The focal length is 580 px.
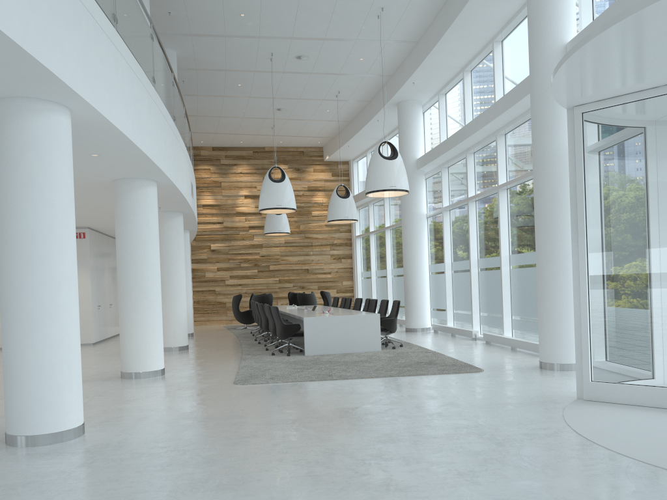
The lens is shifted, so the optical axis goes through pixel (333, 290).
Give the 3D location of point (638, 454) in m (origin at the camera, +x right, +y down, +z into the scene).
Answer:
(2.23, 1.21, 4.23)

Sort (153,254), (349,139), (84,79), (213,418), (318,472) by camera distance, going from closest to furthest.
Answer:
(318,472), (84,79), (213,418), (153,254), (349,139)

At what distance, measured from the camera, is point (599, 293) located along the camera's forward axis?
6038 mm

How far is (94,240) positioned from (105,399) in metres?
9.47

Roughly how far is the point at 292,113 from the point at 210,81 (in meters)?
3.62

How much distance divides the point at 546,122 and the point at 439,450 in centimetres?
555

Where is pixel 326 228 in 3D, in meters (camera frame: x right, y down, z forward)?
(-0.27, -2.40, 22.43)

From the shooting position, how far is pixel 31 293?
5120mm

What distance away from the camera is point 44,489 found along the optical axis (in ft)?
13.0

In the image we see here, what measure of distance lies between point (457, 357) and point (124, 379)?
5.48 m

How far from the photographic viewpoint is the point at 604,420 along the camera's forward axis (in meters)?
5.25

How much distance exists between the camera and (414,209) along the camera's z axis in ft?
50.2

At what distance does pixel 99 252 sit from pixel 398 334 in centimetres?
864

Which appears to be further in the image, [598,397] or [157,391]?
[157,391]

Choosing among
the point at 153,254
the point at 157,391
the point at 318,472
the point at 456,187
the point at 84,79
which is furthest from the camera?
the point at 456,187

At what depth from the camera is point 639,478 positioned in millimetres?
3759

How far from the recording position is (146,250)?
8984 millimetres

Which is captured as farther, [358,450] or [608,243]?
[608,243]

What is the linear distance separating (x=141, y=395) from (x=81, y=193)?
14.5 ft

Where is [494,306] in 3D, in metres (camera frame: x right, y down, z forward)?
(3.44, 0.35, 12.37)

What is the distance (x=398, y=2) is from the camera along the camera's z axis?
36.4 ft

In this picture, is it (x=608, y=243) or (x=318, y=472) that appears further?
(x=608, y=243)

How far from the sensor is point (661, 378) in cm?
567
